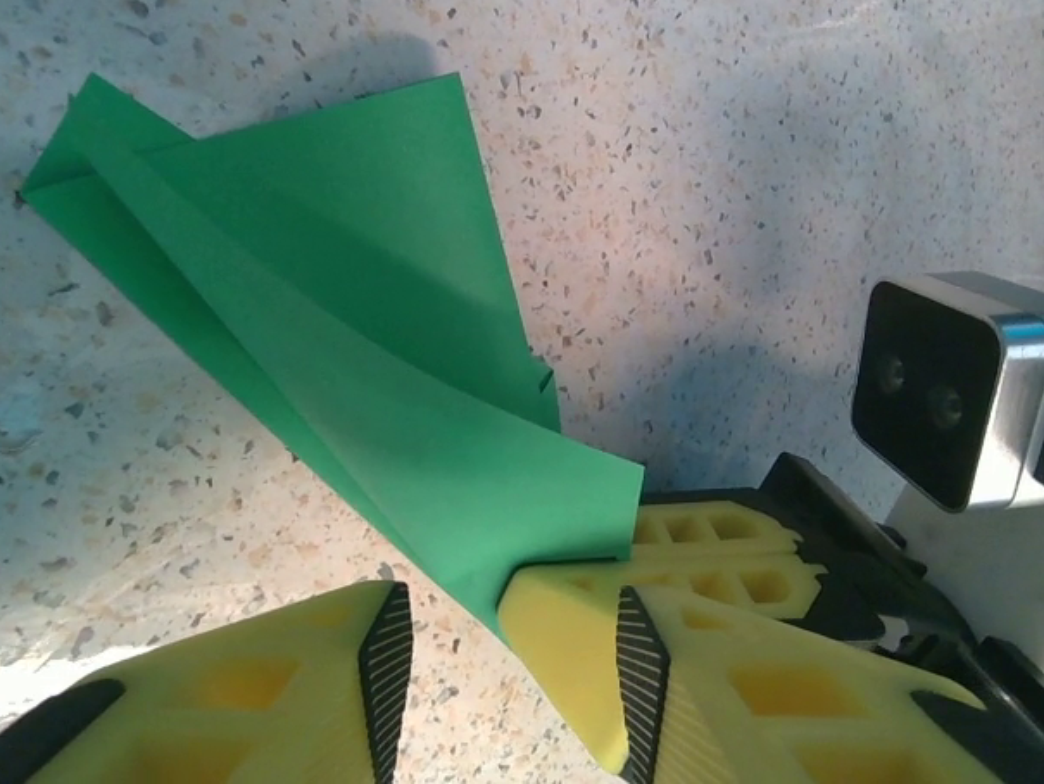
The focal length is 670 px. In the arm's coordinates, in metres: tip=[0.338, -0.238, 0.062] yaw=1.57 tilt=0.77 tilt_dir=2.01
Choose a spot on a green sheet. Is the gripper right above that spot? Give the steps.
Green sheet: pixel (316, 252)
Going straight down, the gripper lands at: (347, 511)
Gap right in the image ≈ -0.003 m
Gap up in the image ≈ 0.050 m
Image right, in the arm's axes = (cos(yaw), sin(yaw)) = (cos(1.57), sin(1.57)) = (0.001, 1.000)
Image up, in the arm's axes = (-sin(yaw), cos(yaw)) = (-1.000, 0.001)
Move = gap right * image right + gap up * image up = -0.003 * (0.001, 1.000) + 0.050 * (-1.000, 0.001) = (-0.050, -0.003) m
Goal = tip + move = (0.338, -0.238) + (-0.050, -0.003) = (0.288, -0.241) m
Distance to move = sqrt((-0.050)^2 + (-0.003)^2) = 0.050 m
Lined up (within 0.02 m)? 0.050 >= 0.02, so no
